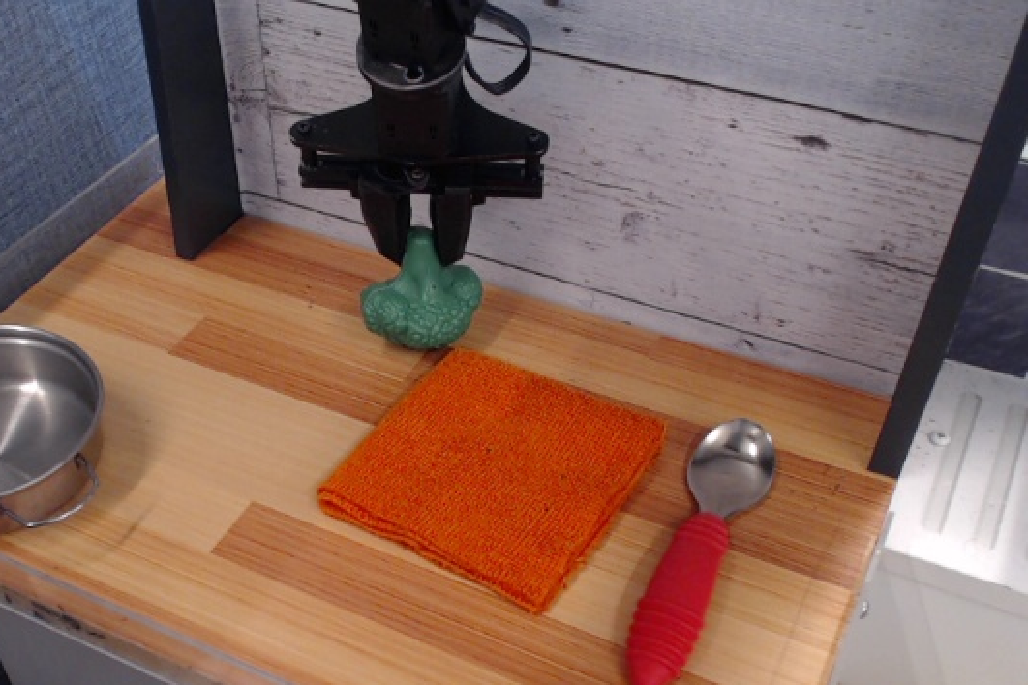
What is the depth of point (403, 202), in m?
0.515
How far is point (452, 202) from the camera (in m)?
0.482
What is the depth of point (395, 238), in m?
0.509
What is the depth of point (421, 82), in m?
0.423
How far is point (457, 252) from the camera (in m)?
0.513
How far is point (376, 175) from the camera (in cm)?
48.2
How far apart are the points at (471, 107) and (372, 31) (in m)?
0.072
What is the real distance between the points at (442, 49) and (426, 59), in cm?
0.9
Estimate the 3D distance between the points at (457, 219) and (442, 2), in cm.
10.3
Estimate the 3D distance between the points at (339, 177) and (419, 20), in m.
0.099
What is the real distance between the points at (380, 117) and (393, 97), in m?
0.012
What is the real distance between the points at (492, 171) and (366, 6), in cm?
9.8
